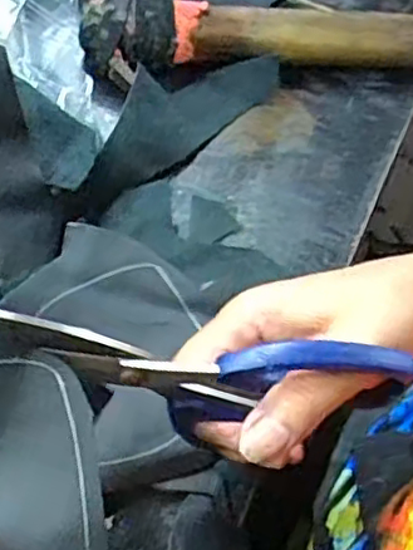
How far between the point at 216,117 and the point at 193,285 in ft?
0.39

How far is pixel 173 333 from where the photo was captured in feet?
1.35

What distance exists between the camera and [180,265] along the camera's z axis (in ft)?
1.40

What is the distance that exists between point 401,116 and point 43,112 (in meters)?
0.22

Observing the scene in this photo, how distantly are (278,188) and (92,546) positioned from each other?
269mm

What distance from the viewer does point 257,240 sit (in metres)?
0.45

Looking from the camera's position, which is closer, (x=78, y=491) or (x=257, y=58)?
(x=78, y=491)

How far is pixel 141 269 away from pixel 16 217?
2.80 inches

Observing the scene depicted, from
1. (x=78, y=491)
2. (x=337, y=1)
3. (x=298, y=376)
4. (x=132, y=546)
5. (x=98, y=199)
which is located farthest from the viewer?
(x=337, y=1)

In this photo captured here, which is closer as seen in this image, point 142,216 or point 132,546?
point 132,546

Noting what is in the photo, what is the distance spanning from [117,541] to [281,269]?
6.93 inches

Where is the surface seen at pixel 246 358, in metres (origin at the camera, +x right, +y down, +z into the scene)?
(0.015, 0.031, 0.288)

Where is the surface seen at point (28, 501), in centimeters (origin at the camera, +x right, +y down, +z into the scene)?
(-6.1, 7.7, 25.5)

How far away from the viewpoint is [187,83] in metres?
0.48

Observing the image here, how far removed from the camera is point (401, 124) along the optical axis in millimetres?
494

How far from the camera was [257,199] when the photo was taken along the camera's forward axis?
46.4cm

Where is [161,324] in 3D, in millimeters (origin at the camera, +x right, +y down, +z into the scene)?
(-24, 27, 414)

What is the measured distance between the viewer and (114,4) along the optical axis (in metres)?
0.47

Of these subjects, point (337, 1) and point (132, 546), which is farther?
point (337, 1)

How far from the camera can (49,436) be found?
26.5cm

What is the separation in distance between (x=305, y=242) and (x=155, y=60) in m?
0.14

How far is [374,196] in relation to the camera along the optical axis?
46.8 centimetres

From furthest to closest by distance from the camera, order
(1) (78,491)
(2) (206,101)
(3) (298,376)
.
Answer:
(2) (206,101), (3) (298,376), (1) (78,491)
